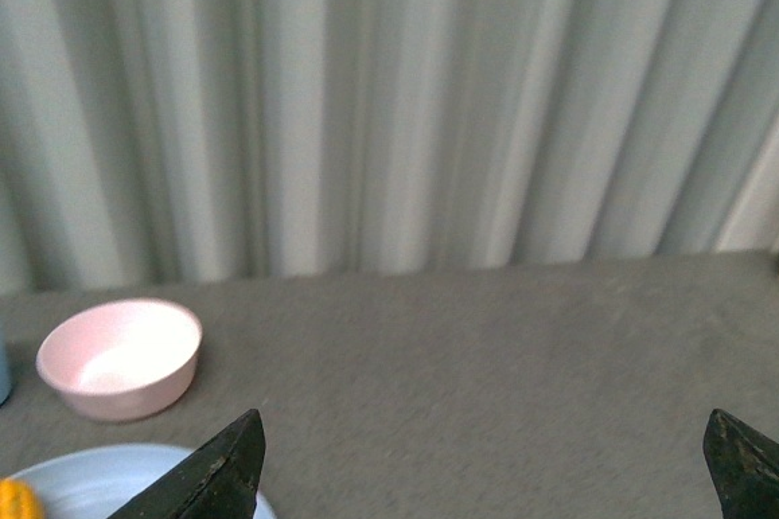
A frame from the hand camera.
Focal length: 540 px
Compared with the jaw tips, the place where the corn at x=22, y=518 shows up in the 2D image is lower.
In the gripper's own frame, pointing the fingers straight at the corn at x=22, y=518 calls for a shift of 249 millimetres to the left and 196 millimetres down.
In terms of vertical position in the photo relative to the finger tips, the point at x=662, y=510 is further down.
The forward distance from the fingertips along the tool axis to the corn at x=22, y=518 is 130 millimetres.
